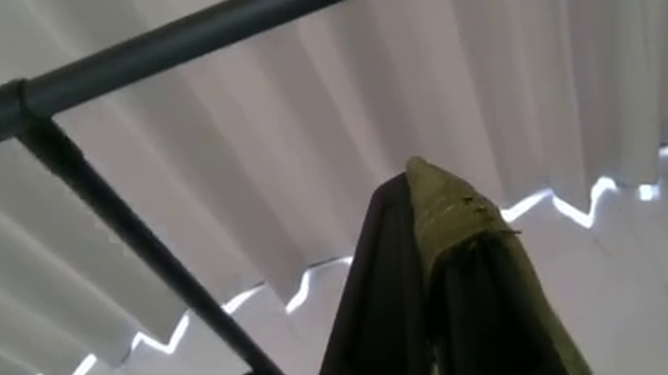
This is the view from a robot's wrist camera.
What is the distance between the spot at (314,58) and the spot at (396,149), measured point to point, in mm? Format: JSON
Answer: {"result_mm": 298}
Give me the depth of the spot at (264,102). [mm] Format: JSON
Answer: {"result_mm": 1235}
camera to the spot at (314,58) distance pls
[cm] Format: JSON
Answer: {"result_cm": 117.5}
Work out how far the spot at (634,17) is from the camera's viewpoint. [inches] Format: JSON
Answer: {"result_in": 44.3}
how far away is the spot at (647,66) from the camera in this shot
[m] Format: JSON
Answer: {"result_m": 1.193}
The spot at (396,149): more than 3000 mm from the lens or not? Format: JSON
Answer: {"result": false}
